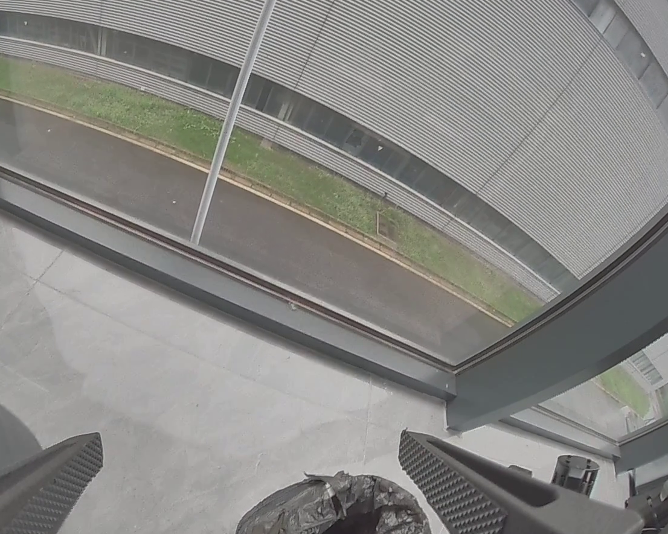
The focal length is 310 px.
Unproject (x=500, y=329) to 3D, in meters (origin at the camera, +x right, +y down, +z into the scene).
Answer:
(0.418, 0.148, 0.755)

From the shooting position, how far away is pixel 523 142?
45.8 centimetres

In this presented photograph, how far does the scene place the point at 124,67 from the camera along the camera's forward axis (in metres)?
0.382

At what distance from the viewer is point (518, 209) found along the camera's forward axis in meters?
0.541

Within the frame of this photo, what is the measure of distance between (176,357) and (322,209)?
1.318 ft

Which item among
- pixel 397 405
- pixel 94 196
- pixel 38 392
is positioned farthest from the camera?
pixel 397 405

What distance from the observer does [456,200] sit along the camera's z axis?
541mm

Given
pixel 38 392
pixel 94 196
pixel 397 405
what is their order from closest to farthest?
pixel 38 392
pixel 94 196
pixel 397 405

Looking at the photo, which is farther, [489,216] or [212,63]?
[489,216]

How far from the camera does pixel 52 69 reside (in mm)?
358

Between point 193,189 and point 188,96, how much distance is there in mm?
180

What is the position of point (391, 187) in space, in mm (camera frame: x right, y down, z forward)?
(99, -133, 535)

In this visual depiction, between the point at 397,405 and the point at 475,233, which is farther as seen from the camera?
the point at 397,405

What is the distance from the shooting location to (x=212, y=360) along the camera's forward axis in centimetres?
57.7

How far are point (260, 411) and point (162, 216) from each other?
45.9 cm

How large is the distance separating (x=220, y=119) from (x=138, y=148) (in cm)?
18.0

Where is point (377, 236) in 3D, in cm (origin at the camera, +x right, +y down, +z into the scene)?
(8.4, -5.8, 60.6)

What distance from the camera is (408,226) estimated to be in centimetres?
58.6

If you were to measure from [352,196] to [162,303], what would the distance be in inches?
17.46

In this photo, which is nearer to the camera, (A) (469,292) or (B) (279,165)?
(B) (279,165)

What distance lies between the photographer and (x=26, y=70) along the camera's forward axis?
0.345m

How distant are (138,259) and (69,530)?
0.534 metres

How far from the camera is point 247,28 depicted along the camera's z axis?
365mm
